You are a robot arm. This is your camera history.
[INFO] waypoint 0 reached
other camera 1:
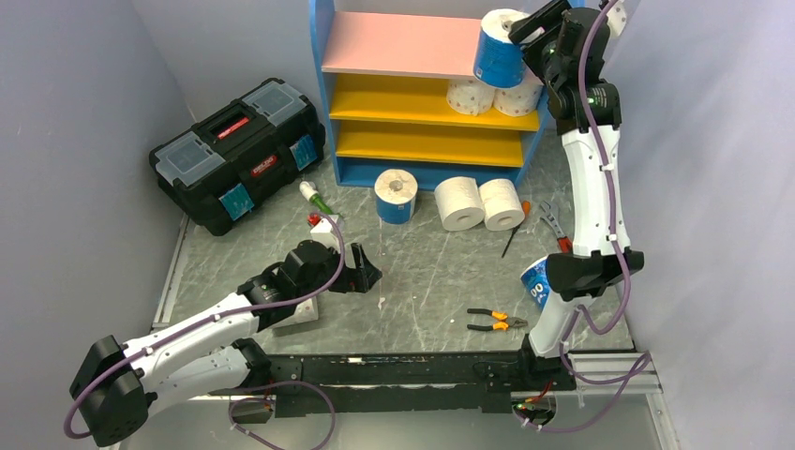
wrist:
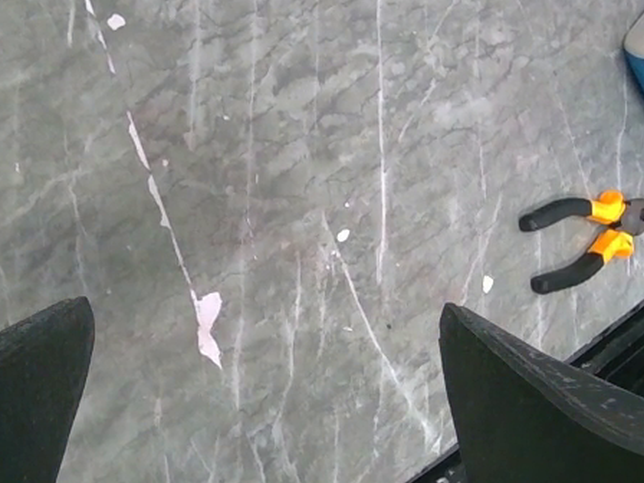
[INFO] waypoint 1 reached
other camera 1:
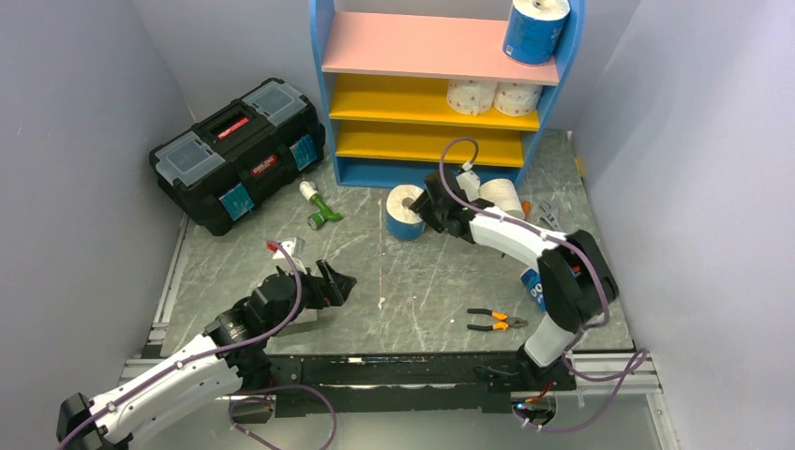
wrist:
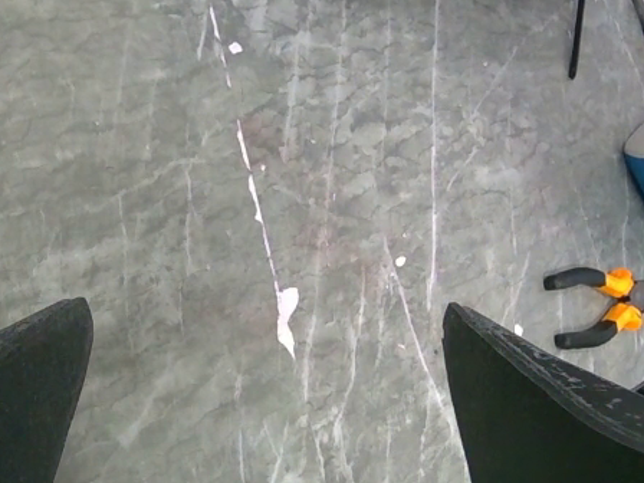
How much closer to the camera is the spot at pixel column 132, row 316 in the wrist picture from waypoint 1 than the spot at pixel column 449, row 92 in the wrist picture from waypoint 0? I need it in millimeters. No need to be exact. 111 mm
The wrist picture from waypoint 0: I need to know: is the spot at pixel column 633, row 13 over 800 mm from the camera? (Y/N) N
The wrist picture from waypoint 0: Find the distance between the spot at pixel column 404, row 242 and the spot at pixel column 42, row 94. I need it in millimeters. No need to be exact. 191 mm
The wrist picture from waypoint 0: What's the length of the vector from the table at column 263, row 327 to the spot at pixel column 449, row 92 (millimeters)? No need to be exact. 176 mm
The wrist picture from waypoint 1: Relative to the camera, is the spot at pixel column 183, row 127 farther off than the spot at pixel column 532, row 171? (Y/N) N
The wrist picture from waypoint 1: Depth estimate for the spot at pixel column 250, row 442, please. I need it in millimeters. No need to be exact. 270 mm
